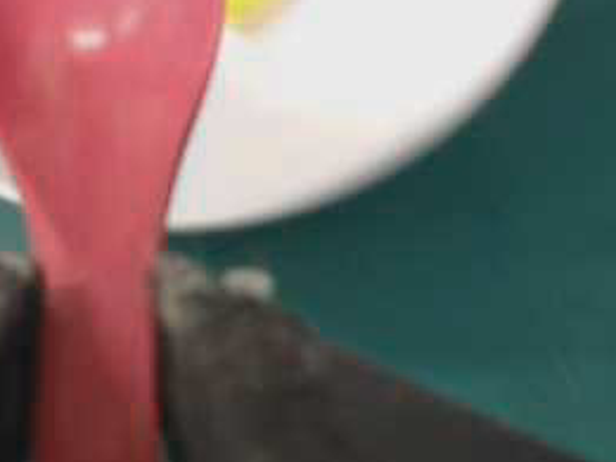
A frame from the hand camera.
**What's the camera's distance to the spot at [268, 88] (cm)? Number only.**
33.8

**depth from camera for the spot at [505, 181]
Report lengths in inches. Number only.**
13.8

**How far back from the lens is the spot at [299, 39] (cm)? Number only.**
34.5

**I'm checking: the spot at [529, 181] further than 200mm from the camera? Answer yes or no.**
Yes.

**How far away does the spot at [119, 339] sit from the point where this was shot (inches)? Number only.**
6.2

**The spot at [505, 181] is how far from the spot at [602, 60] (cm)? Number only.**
3.6

